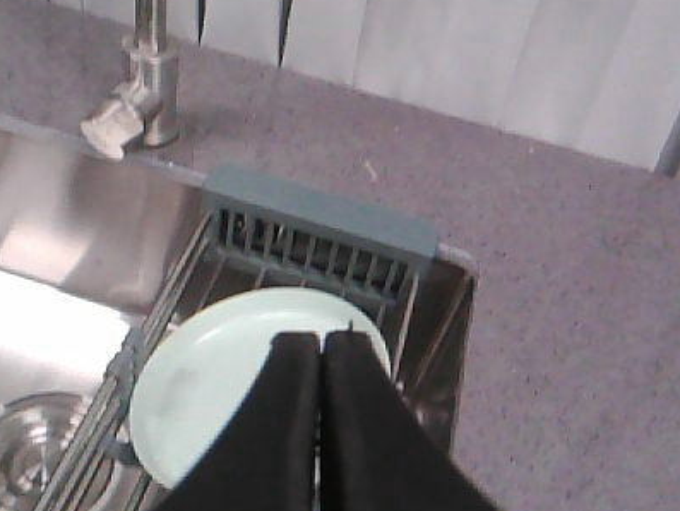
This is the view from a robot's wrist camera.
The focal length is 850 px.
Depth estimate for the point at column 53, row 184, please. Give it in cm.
I'd estimate 72.6 cm.
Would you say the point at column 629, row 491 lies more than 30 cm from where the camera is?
Yes.
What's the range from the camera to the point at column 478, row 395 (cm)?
58.2 cm, roughly.
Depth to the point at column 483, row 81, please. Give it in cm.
The depth is 75.6 cm.
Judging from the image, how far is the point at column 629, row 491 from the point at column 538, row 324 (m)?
Looks like 0.129 m.
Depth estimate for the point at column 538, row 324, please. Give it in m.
Roughly 0.631 m.
